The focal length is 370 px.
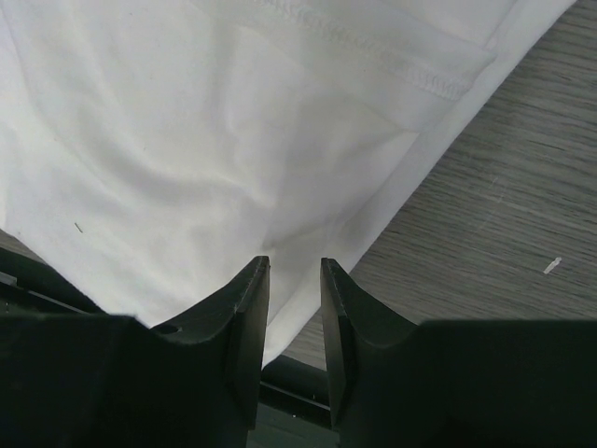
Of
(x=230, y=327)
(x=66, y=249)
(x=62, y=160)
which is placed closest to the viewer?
(x=230, y=327)

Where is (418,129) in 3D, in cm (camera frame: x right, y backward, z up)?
(4.3, -13.3, 3.4)

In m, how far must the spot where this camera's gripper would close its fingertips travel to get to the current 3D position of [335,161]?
0.046

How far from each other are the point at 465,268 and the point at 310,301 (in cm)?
7.1

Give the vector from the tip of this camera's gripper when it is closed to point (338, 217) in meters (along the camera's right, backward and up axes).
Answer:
(0.019, -0.002, 0.021)

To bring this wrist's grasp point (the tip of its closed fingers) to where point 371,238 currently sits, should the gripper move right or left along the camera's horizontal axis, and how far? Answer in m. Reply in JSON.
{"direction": "right", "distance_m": 0.033}

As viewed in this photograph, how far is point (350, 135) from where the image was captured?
13.6 cm

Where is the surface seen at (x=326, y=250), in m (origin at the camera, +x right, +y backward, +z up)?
(0.011, -0.160, -0.012)

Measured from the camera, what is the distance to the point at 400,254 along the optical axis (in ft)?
0.534

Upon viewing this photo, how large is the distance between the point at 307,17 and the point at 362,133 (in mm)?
43

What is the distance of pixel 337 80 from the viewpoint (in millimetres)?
129

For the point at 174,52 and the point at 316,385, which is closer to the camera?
the point at 174,52

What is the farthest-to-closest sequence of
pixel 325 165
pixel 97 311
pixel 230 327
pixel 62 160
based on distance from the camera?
pixel 97 311 → pixel 62 160 → pixel 325 165 → pixel 230 327

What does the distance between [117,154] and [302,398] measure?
0.545 ft

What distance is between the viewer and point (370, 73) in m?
0.126

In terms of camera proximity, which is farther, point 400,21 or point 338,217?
point 338,217

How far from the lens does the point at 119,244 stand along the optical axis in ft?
0.580

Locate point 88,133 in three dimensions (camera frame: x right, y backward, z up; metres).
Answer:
(-0.092, -0.156, 0.039)

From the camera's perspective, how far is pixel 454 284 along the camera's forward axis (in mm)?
162

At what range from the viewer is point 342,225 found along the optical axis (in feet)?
0.505

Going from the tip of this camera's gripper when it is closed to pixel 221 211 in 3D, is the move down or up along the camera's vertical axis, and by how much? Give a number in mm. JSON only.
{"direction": "up", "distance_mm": 23}

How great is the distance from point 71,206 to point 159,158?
0.193 feet

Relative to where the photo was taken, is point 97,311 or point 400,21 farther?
point 97,311

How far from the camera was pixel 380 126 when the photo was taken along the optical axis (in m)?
0.133

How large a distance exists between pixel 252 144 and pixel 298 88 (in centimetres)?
2.8

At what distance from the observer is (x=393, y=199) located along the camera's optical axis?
0.478 feet

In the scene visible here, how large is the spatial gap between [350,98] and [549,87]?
71 mm
